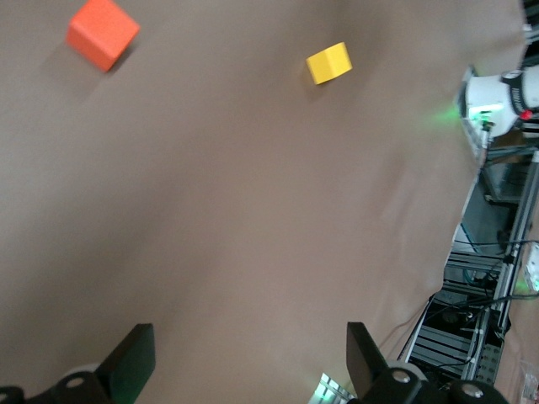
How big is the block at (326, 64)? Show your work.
Physical size ~ 7.0 cm
Opposite edges: (311, 72), (348, 55)
Size in the image = sqrt((348 - 311)**2 + (72 - 55)**2) = 41 px
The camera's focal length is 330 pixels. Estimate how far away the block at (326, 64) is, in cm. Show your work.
Distance from the camera = focal length * physical size / size in the image = 330 * 7.0 / 41 = 56.3 cm
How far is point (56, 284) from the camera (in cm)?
35.6
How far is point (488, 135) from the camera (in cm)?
102.0
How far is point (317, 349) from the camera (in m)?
0.606
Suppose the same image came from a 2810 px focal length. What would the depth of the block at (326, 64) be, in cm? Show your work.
Distance from the camera = focal length * physical size / size in the image = 2810 * 7.0 / 41 = 479.8 cm
